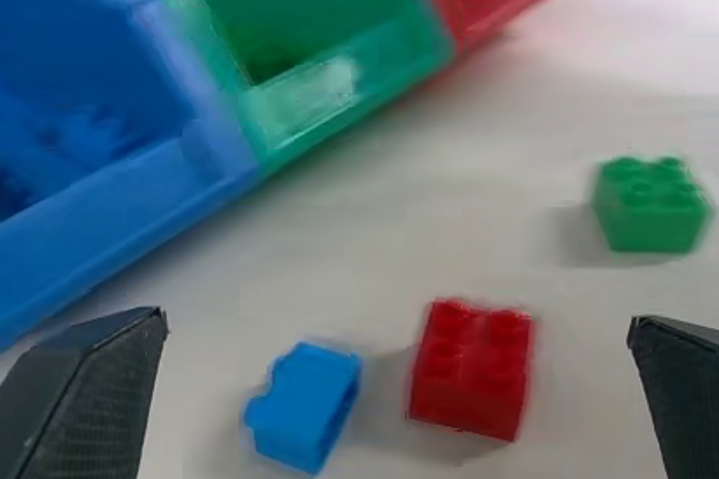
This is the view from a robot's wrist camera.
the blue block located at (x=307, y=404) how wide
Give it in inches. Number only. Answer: 1
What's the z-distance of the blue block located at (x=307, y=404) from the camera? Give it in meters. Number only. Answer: 0.19
